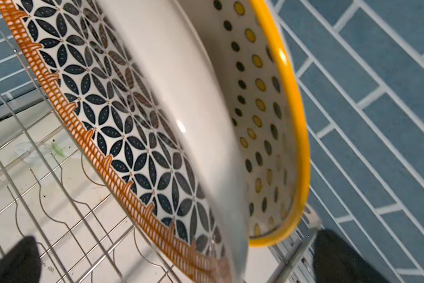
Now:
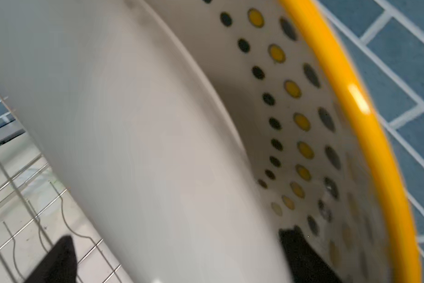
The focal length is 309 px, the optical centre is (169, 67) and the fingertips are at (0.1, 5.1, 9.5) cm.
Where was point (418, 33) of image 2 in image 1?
[379, 21]
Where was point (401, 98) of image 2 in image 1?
[367, 80]
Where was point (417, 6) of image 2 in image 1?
out of view
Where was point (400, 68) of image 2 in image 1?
[365, 53]
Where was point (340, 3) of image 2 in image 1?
out of view
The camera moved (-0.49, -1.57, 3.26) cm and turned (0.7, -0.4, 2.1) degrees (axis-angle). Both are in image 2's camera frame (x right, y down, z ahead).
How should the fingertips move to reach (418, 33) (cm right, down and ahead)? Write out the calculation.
In image 1: (379, 21)
Lens distortion: small
Without the rotation = (379, 21) rotated by (-0.7, 0.4, -2.1) degrees = (380, 17)
Disparity in x = 380 - 418 = -38 px
Pixels from centre = 380 - 169 = 211 px
Depth = (focal length * move right - pixels from centre * move ahead) / disparity = (309 * (-0.49) - 211 * 3.26) / (-38) = (-151.41 - 687.86) / (-38) = -839.27 / (-38) = 22.1 cm
Right of the camera = (x - centre x) * depth / focal length = (418 - 169) * 22.1 / 309 = 17.8 cm
Down from the camera = (y - centre y) * depth / focal length = (33 - 67) * 22.1 / 309 = -2.4 cm
From the fingertips = (right, down, depth) - fingertips = (17.8, -2.4, 22.1) - (0.1, 5.1, 9.5) = (17.7, -7.5, 12.6) cm
Between the fingers? no
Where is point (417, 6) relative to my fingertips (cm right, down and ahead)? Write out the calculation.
In image 1: out of view, so can't triangulate
Depth by eye: about 22.0 cm
Right of the camera: about 17.7 cm
Down from the camera: about -4.1 cm
From the fingertips = (right, down, depth) - fingertips = (17.7, -4.1, 22.0) - (0.1, 5.1, 9.5) = (17.6, -9.2, 12.5) cm
Between the fingers? no
